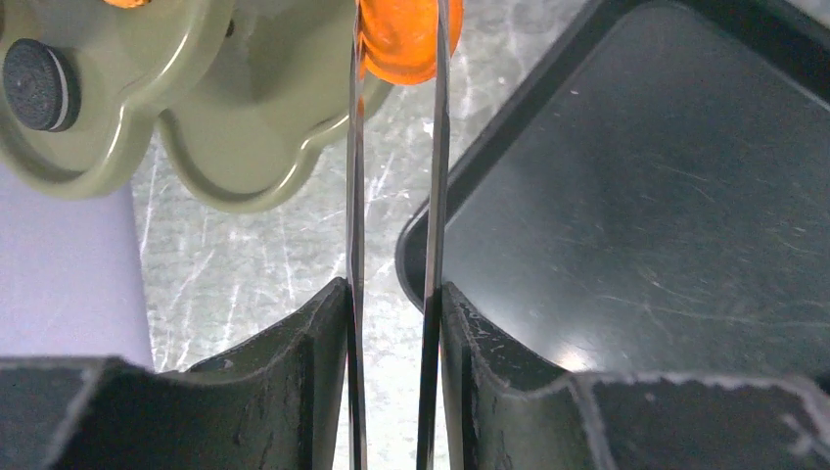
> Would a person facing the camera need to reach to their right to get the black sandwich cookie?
yes
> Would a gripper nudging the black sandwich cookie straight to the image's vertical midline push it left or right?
right
